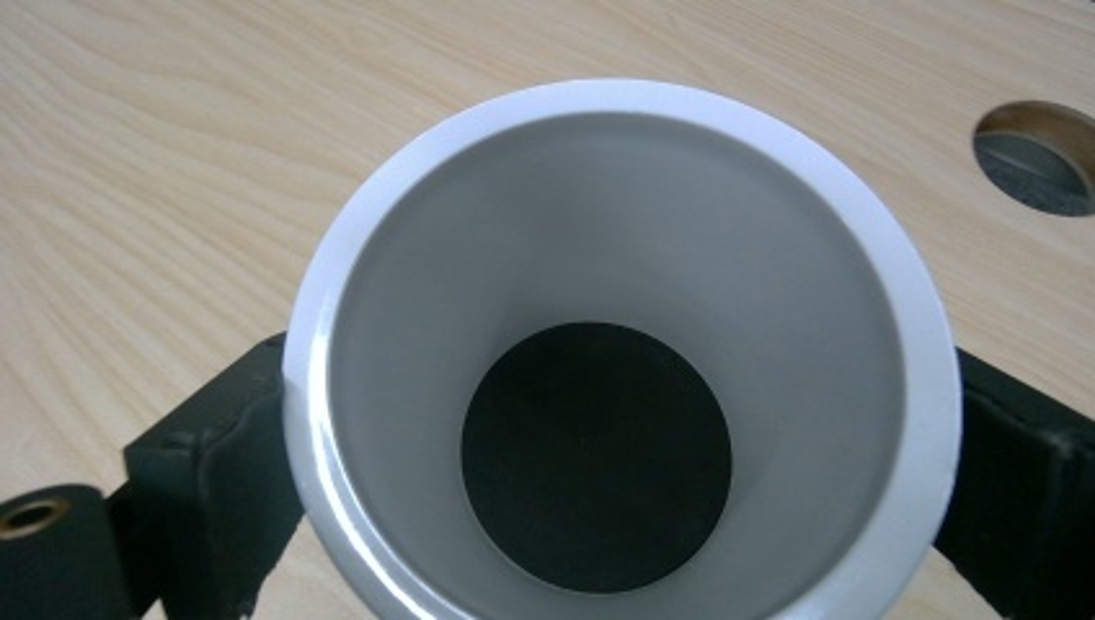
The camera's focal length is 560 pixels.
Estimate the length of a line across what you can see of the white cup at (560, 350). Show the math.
Real span ≈ 8.2 cm
Opposite edges: (287, 350), (954, 350)
Span in pixels = 954 - 287 = 667 px
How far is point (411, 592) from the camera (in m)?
0.061
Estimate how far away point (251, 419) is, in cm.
6.3
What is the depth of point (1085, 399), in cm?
15.9
